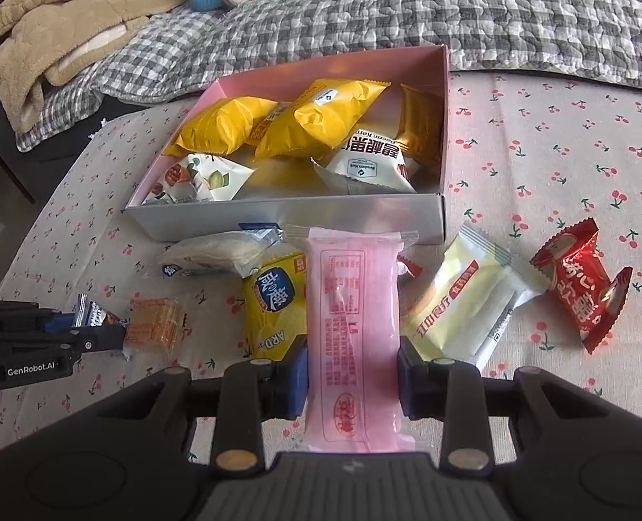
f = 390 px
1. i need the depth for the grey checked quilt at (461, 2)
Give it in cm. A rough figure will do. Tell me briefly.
About 33 cm from the camera.
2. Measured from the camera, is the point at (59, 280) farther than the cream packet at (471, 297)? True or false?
true
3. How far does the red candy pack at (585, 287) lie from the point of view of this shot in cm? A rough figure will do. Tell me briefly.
Somewhere near 17 cm.
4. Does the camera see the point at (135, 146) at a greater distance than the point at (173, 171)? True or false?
true
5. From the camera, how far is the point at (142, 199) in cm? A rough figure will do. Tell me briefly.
Roughly 32 cm.
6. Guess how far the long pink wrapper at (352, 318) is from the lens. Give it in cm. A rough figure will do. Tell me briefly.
Close to 13 cm.
